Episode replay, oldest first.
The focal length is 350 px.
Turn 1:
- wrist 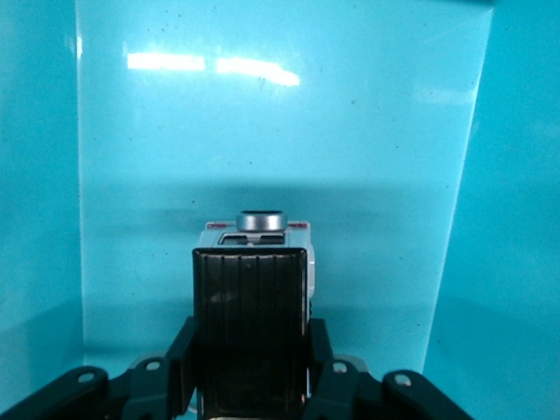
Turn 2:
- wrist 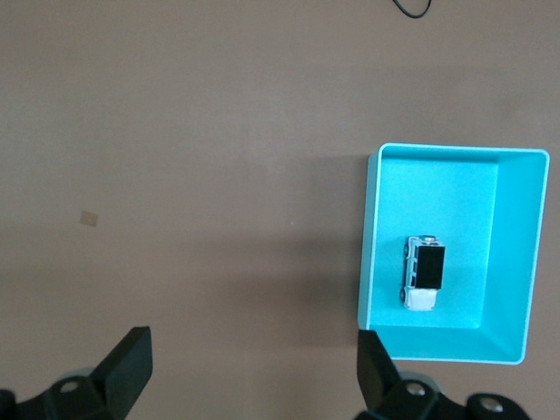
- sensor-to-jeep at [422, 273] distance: 55.5 cm
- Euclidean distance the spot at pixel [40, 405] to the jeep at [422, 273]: 54.2 cm
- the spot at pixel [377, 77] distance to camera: 57.8 cm
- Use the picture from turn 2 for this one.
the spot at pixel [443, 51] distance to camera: 57.3 cm
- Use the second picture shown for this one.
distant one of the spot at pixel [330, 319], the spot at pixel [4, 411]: the spot at pixel [330, 319]
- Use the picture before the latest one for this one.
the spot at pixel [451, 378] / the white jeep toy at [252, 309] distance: 14.4 cm
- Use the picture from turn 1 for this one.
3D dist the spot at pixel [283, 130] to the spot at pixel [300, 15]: 5.9 cm
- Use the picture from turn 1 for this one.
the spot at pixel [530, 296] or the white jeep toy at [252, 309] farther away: the spot at pixel [530, 296]
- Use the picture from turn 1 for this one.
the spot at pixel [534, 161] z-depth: 16.0 cm
